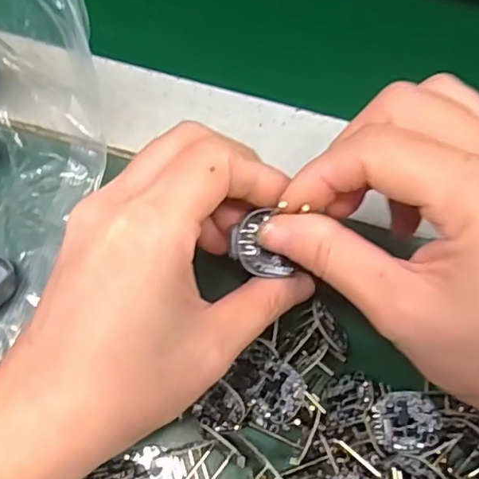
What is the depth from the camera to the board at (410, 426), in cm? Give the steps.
Opposite edges: (369, 422), (442, 422)
Real size parallel to the image plane ≈ 2.7 cm
Size in pixels = 442 - 369 = 73 px
Focal length ≈ 560 px
Depth = focal length · real size / size in pixels = 560 · 2.7 / 73 = 20.7 cm
